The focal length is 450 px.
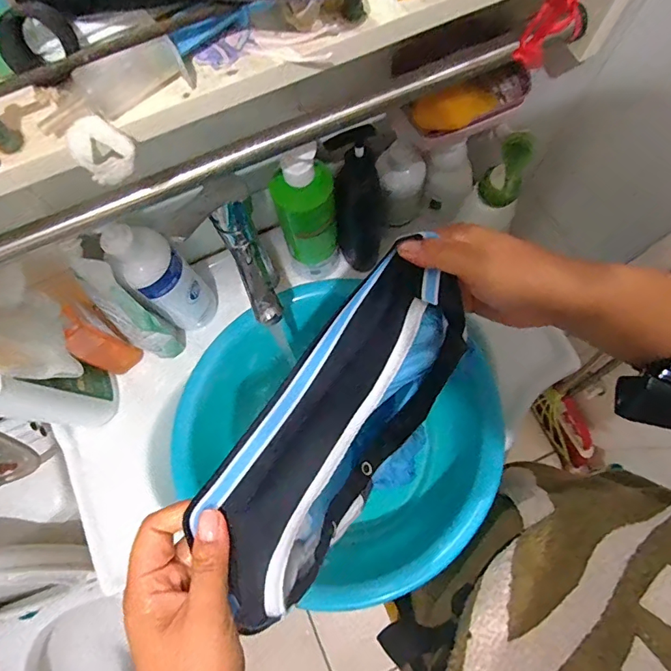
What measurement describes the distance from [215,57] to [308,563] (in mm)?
313

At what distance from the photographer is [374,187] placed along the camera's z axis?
493 mm

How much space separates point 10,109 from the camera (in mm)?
231

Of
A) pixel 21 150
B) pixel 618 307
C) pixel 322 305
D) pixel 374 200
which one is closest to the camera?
pixel 21 150

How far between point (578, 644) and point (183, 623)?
0.797ft

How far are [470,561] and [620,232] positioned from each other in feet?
1.131

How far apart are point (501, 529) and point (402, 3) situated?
42.9 centimetres

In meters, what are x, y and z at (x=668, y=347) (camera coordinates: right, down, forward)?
(0.222, 0.008, 0.302)

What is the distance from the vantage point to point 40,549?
715 millimetres

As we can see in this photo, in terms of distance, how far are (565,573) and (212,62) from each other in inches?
16.42

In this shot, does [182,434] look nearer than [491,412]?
No

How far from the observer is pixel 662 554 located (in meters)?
0.268

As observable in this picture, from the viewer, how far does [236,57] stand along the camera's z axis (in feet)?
0.772

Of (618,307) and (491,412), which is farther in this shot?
(491,412)

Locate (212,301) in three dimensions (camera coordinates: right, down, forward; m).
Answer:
(-0.160, -0.045, 0.590)

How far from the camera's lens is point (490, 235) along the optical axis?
304 mm

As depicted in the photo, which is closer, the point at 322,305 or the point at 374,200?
the point at 374,200

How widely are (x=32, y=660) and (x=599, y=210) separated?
1.326 m

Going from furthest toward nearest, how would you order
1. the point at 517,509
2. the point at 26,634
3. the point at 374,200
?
the point at 26,634, the point at 374,200, the point at 517,509

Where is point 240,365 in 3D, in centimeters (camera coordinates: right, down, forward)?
(-12.6, 3.9, 59.7)

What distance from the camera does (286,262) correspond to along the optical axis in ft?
2.039

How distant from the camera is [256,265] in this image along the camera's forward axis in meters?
0.483

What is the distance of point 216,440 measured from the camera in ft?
1.812
